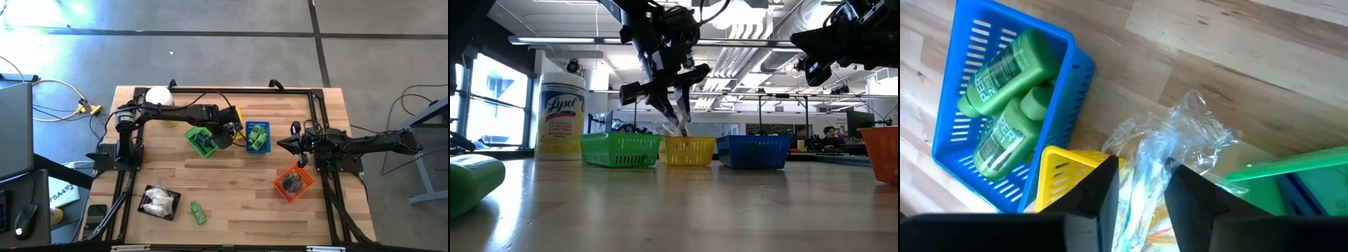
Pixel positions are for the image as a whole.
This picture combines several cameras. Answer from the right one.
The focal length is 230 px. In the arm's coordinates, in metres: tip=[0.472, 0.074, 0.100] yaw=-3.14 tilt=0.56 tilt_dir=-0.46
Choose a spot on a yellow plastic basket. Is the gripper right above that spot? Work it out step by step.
Yellow plastic basket: at (1064, 174)
Spot straight below the gripper: (1146, 167)
Gap right in the picture ≈ -0.075 m
Gap up in the picture ≈ -0.021 m
Picture right, in the arm's axes = (cos(yaw), sin(yaw)) = (cos(-3.14), sin(-3.14)) = (-1.000, -0.002)
Picture up, in the arm's axes = (-sin(yaw), cos(yaw)) = (0.002, -1.000)
Move = gap right × picture right + gap up × picture up = -0.075 × (-1.000, -0.002) + (-0.021) × (0.002, -1.000) = (0.075, 0.021) m
New position = tip + move = (0.472, 0.074) + (0.075, 0.021) = (0.547, 0.095) m
Length of the move = √(0.075² + 0.021²) = 0.078 m
Lined up (within 0.02 m)? 0.078 ≥ 0.02, so no
